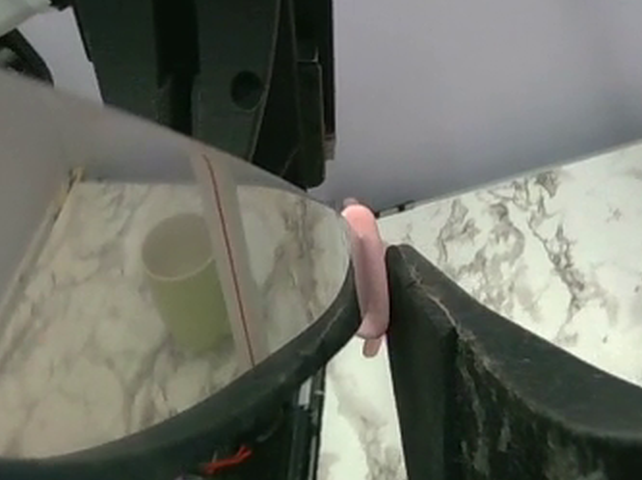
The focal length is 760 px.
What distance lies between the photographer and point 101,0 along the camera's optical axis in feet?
0.58

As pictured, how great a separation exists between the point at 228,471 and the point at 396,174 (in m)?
0.36

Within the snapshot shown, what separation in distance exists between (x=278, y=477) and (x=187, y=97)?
49.8cm

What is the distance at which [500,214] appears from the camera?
75.6 cm

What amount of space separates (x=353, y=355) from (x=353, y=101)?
26.4 cm

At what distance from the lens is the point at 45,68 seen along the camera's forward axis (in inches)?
20.53

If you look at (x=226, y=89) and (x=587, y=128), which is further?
(x=587, y=128)

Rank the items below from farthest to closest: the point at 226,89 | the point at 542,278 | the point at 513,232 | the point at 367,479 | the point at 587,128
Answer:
the point at 587,128
the point at 513,232
the point at 542,278
the point at 367,479
the point at 226,89

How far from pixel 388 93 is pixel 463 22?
0.353 ft

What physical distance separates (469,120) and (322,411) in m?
0.34

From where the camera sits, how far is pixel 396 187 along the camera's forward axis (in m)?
0.86

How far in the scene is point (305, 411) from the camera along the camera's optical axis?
0.68 meters

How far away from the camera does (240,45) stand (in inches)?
7.12

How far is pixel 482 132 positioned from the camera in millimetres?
801

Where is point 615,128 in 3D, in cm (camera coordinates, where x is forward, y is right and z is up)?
(78.5, 30.2, 11.6)

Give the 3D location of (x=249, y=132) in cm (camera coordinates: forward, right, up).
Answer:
(18.8, -1.8, 2.7)

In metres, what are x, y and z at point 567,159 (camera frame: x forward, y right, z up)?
(0.815, 0.262, 0.087)

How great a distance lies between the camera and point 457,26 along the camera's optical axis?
722 millimetres

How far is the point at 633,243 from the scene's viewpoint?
662mm

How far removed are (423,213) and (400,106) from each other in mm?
114

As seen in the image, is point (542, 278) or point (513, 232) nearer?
point (542, 278)

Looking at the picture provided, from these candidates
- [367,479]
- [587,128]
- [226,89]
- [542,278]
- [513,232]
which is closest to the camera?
[226,89]
